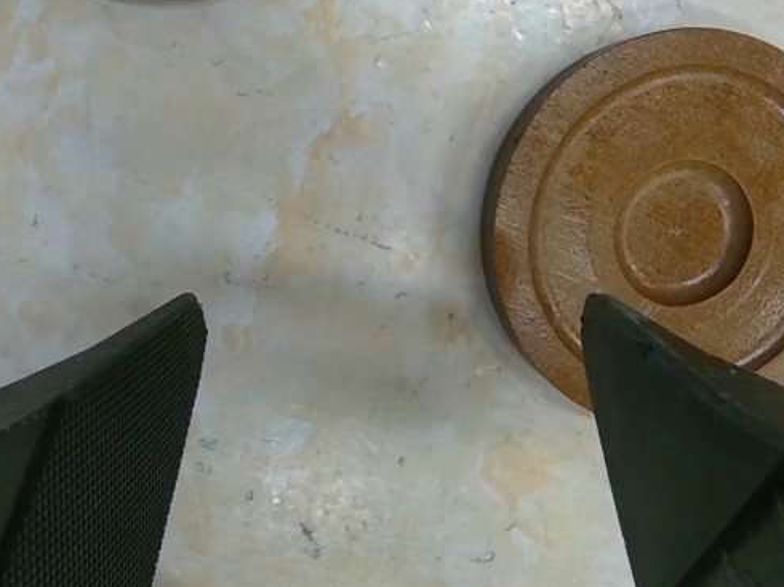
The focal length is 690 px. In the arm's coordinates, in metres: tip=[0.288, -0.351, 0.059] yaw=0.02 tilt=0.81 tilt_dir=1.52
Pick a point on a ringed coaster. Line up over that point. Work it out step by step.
Ringed coaster: pixel (679, 192)
Where the gripper would land: (381, 285)
Offset right in the image ≈ 0.082 m
Offset up in the image ≈ 0.025 m
Image right, in the arm's axes = (cos(yaw), sin(yaw)) = (cos(0.02), sin(0.02)) = (1.000, 0.020)
Image up, in the arm's axes = (-sin(yaw), cos(yaw)) = (-0.020, 1.000)
Move = offset right · image right + offset up · image up = 0.082 · (1.000, 0.020) + 0.025 · (-0.020, 1.000) = (0.082, 0.027) m
Goal = tip + move = (0.288, -0.351) + (0.082, 0.027) = (0.370, -0.324) m
Length of the move = √(0.082² + 0.027²) = 0.086 m
Already lined up (within 0.02 m)? 0.086 ≥ 0.02, so no
